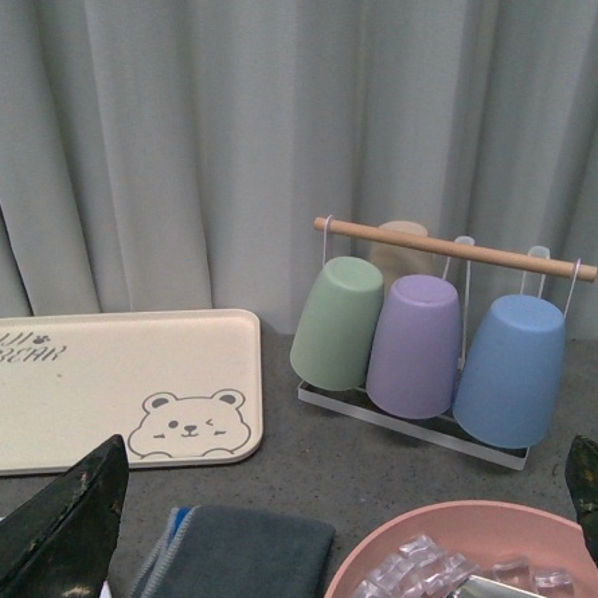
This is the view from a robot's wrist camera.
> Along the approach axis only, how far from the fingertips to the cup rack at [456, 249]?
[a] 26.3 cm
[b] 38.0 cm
[b]
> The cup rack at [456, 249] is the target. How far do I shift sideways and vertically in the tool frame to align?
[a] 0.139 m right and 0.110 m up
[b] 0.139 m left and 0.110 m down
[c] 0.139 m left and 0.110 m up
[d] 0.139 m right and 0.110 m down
[d]
